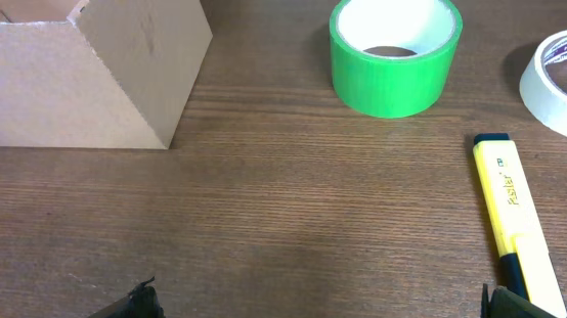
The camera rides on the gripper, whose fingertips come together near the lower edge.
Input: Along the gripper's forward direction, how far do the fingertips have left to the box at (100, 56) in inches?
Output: 4.4in.
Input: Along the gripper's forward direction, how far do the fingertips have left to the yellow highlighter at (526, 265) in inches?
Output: 2.6in.
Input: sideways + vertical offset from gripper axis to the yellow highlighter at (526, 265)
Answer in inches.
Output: Right 4.1in; down 1.5in.
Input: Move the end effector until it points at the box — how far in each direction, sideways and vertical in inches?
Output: Left 4.7in; up 2.4in.
